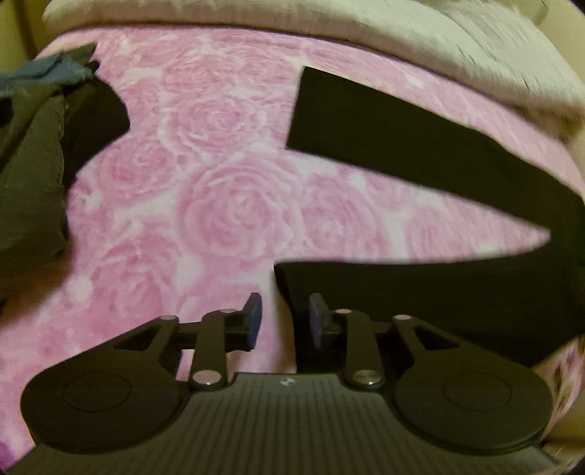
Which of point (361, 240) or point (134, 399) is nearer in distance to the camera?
point (134, 399)

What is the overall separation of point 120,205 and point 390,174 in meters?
0.312

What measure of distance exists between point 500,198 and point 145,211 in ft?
1.638

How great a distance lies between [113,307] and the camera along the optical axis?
0.202 metres

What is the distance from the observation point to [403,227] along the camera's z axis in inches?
11.34

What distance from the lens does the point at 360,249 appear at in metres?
0.269

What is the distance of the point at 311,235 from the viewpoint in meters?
0.269

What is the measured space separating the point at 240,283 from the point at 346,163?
0.615 ft

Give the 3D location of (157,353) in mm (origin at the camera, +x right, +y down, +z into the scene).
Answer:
(-40, 33, 69)

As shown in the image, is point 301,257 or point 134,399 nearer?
point 134,399

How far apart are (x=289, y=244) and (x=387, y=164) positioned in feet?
0.551

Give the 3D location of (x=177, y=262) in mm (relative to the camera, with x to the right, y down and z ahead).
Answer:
(-105, 18, 232)

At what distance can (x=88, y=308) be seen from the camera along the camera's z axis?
19.6cm

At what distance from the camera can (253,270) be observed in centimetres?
24.1

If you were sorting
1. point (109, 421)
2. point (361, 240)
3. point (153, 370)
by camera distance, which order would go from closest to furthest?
point (109, 421), point (153, 370), point (361, 240)

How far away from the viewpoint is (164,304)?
0.698 feet

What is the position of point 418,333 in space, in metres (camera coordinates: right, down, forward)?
(0.045, 0.033, 0.087)

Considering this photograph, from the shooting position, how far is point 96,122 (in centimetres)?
23.7

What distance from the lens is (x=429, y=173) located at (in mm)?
328

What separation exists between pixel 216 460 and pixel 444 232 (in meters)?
0.328

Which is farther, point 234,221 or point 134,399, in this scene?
point 234,221

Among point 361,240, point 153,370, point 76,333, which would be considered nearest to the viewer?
point 153,370

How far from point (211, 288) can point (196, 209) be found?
8.2cm
